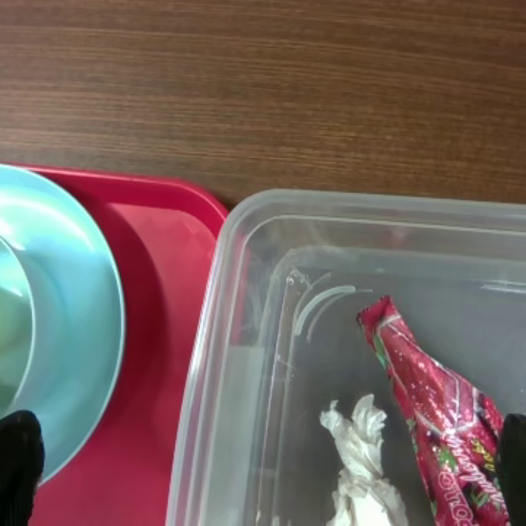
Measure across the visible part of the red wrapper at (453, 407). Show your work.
Physical span ≈ 3.8 cm
Opposite edges: (407, 426), (485, 396)
Span in pixels = √((485 - 407)² + (426 - 396)²) = 84 px
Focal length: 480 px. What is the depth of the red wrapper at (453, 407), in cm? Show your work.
Depth = focal length × physical span / span in pixels = 480 × 3.8 / 84 = 21.7 cm
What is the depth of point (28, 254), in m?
0.26
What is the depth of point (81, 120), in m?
0.29
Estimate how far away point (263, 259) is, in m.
0.17
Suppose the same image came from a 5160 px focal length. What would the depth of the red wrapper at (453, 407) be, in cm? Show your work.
Depth = focal length × physical span / span in pixels = 5160 × 3.8 / 84 = 233.4 cm
